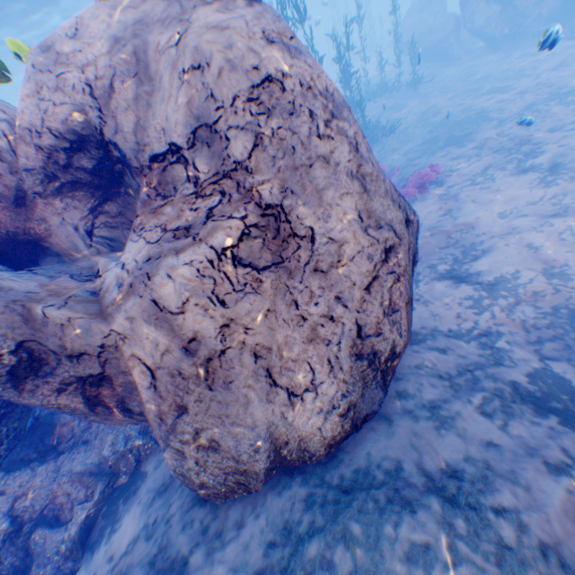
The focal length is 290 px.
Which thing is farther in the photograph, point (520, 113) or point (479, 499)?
point (520, 113)

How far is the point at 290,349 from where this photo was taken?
3332 millimetres

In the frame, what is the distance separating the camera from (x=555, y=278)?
599 cm

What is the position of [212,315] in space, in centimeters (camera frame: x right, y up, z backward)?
(-80, -30, -308)

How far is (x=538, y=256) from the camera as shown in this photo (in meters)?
6.53

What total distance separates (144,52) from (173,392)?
13.7ft

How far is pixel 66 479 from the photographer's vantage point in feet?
17.3

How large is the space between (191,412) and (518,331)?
5.78 m

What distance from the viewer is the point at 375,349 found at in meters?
3.37

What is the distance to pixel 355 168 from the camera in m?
3.30

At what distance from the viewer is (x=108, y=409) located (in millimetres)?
3957

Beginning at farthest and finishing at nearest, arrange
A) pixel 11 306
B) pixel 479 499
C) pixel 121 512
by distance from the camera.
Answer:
1. pixel 121 512
2. pixel 11 306
3. pixel 479 499

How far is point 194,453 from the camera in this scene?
3352 millimetres

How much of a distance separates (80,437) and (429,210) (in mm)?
10688

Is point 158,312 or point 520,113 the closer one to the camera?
point 158,312

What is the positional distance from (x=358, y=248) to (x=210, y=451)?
290cm

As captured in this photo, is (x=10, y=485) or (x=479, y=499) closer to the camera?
(x=479, y=499)

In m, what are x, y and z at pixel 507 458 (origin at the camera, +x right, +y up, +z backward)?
(2.52, -1.96, -3.30)

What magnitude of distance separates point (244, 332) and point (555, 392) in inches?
180

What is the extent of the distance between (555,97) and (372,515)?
55.2ft

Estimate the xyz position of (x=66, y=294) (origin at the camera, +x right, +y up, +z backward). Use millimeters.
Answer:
(-2723, -83, -3535)

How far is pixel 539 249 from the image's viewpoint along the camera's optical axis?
666 cm

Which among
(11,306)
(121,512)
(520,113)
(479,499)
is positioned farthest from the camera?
(520,113)
